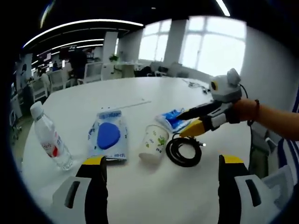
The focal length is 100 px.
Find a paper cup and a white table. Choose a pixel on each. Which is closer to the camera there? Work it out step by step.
Paper cup: pixel (152, 142), depth: about 22.1 cm
White table: pixel (140, 187), depth: about 17.2 cm
Compare the depths: 17.2 < 22.1
Closer to the camera: white table
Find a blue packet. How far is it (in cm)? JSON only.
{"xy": [172, 119], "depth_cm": 37.7}
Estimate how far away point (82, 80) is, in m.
1.476
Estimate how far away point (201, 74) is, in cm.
223.5
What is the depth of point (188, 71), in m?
2.463
